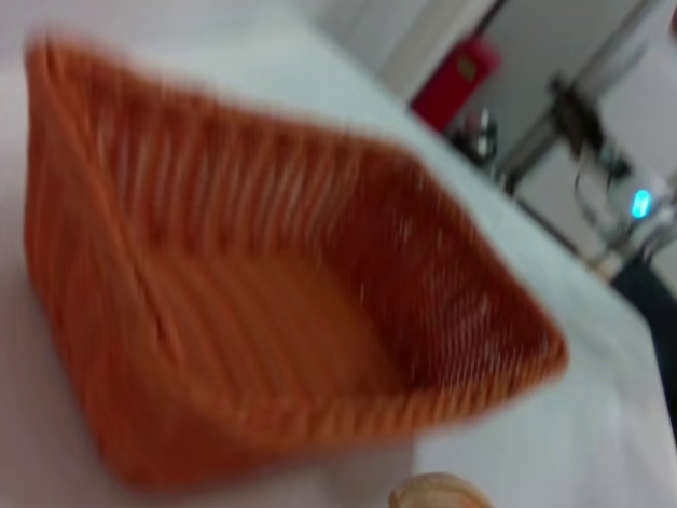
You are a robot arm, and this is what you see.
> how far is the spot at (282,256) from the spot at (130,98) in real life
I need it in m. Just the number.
0.160
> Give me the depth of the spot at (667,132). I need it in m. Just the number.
4.075
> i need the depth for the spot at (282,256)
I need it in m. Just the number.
0.450
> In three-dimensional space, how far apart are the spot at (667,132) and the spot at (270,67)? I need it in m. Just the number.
3.981
